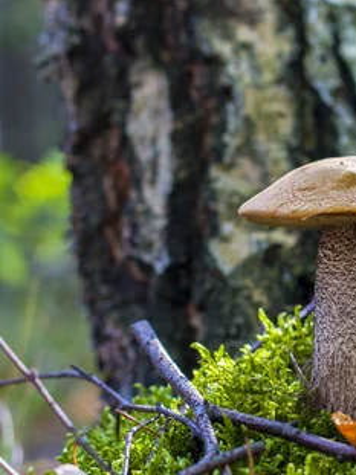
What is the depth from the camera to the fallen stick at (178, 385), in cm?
82.5
